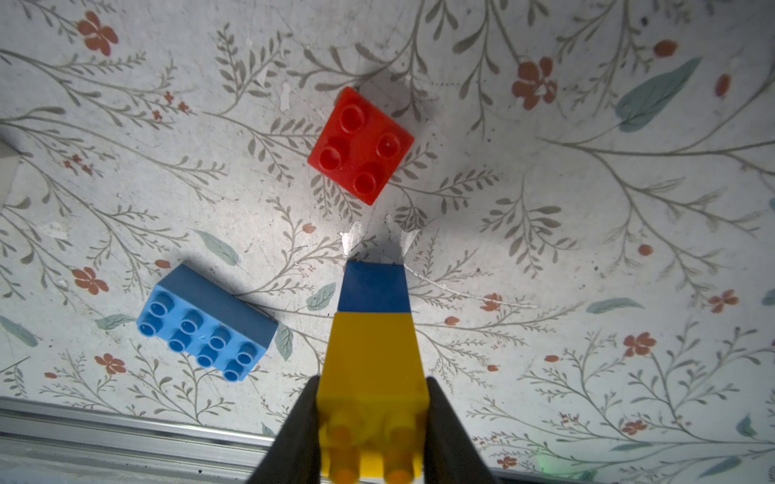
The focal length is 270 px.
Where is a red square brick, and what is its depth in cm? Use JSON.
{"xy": [360, 144], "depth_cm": 10.7}
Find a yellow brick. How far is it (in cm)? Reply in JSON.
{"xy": [371, 352], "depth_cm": 9.0}
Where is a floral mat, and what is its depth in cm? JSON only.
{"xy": [587, 167], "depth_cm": 12.7}
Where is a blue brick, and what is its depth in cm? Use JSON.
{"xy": [373, 286], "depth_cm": 12.8}
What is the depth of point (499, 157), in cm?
12.6
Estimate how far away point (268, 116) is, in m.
0.12
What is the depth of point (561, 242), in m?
0.14
